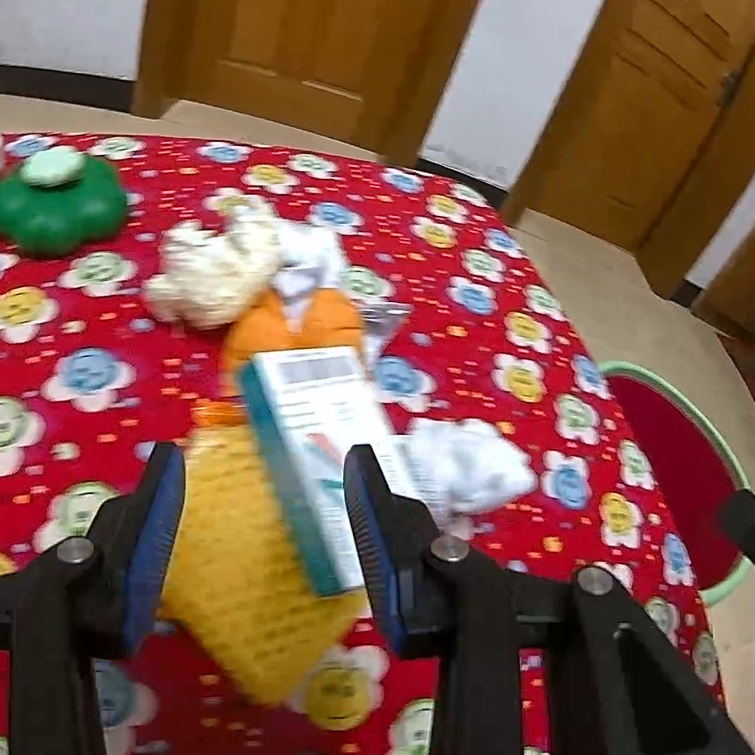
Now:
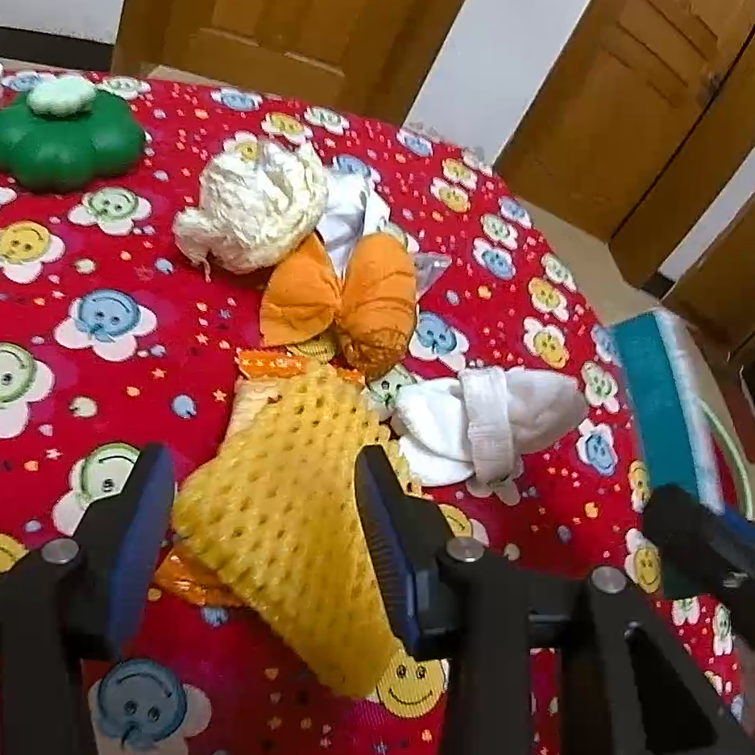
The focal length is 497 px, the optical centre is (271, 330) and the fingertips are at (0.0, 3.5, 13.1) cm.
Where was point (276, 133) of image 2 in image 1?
[260, 184]
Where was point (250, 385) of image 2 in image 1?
[202, 433]
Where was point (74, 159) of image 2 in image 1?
[64, 228]
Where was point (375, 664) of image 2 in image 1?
[297, 681]
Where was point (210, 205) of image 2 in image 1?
[171, 272]
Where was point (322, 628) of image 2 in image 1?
[250, 648]
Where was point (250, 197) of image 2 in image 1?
[204, 263]
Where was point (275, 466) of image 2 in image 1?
[222, 505]
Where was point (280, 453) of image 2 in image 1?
[227, 493]
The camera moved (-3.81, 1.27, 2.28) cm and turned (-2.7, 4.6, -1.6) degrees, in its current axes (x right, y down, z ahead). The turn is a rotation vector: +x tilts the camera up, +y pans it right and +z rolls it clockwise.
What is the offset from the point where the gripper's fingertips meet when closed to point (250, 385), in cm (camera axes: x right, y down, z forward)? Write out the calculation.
In image 1: (202, 433)
Lens distortion: small
Corrected for the turn = (202, 433) rotated by (2.7, -4.6, 1.6) degrees = (159, 408)
Disparity in x = 159 − 250 = -91 px
Pixels from centre = 159 − 271 = -112 px
Depth = (focal length × move right − pixels from centre × move ahead) / disparity = (497 × (-3.81) − (-112) × 2.28) / (-91) = (-1893.57 − (-255.36)) / (-91) = -1638.21 / (-91) = 18.0 cm
Right of the camera = (x − centre x) × depth / focal length = (250 − 271) × 18.0 / 497 = -0.8 cm
Down from the camera = (y − centre y) × depth / focal length = (385 − 330) × 18.0 / 497 = 2.0 cm
From the fingertips = (right, down, depth) − fingertips = (-0.8, 2.0, 18.0) − (0.0, 3.5, 13.1) = (-0.8, -1.5, 4.9) cm
Is that point where the fingertips would close? no
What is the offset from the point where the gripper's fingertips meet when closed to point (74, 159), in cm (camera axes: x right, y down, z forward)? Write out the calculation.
In image 1: (64, 228)
Lens distortion: large, but it has little effect on this depth
Corrected for the turn = (64, 228) rotated by (2.7, -4.6, 1.6) degrees = (16, 192)
Disparity in x = 16 − 74 = -58 px
Pixels from centre = 16 − 271 = -255 px
Depth = (focal length × move right − pixels from centre × move ahead) / disparity = (497 × (-3.81) − (-255) × 2.28) / (-58) = (-1893.57 − (-581.4)) / (-58) = -1312.17 / (-58) = 22.6 cm
Right of the camera ≈ -9.9 cm
Down from the camera ≈ -8.6 cm
From the fingertips = (right, down, depth) − fingertips = (-9.9, -8.6, 22.6) − (0.0, 3.5, 13.1) = (-9.9, -12.1, 9.5) cm
Is that point where the fingertips would close? no
